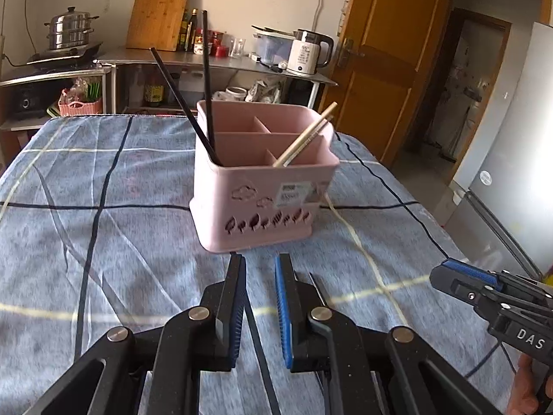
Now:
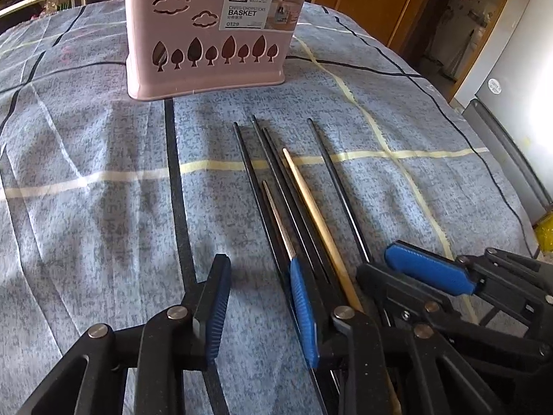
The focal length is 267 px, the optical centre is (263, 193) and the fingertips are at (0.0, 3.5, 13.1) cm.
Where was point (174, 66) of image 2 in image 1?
[239, 231]
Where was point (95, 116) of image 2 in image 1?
[182, 265]
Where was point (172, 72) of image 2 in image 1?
[237, 234]
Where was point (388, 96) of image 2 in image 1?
[387, 235]
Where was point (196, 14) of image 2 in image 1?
[259, 199]
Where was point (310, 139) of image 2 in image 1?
[331, 286]
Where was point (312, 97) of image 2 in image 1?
[332, 249]
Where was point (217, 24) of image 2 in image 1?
[272, 204]
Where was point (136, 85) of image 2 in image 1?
[209, 240]
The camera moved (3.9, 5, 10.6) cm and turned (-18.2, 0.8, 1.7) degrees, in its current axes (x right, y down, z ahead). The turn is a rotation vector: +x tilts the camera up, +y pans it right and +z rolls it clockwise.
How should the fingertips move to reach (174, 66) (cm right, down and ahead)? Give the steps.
Same point in image 1: (239, 231)
Lens distortion: too large to triangulate
Depth ≈ 18.5 cm
Right of the camera ≈ -7.0 cm
Down from the camera ≈ -10.0 cm
From the fingertips = (right, down, depth) - fingertips = (-7.0, -10.0, 18.5) - (0.0, 3.5, 13.1) = (-7.0, -13.5, 5.4) cm
Between the fingers? no
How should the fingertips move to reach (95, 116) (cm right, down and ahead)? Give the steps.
Same point in image 1: (182, 265)
Lens distortion: too large to triangulate
Depth ≈ 16.6 cm
Right of the camera ≈ -12.6 cm
Down from the camera ≈ -5.8 cm
From the fingertips = (right, down, depth) - fingertips = (-12.6, -5.8, 16.6) - (0.0, 3.5, 13.1) = (-12.6, -9.3, 3.5) cm
Between the fingers? no
